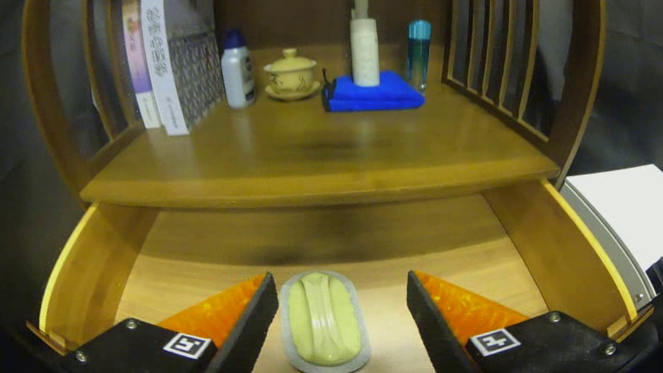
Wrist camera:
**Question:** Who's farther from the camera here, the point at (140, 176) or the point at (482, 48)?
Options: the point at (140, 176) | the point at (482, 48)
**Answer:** the point at (482, 48)

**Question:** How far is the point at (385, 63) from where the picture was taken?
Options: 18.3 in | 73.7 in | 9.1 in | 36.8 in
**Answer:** 18.3 in

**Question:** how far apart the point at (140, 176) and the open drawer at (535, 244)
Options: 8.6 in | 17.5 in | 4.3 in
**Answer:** 17.5 in

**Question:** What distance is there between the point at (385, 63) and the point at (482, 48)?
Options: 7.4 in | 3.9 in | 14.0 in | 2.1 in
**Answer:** 7.4 in

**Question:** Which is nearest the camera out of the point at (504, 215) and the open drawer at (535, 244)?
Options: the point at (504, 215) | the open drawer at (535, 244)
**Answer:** the open drawer at (535, 244)

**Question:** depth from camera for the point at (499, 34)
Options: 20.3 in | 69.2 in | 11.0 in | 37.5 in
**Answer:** 11.0 in

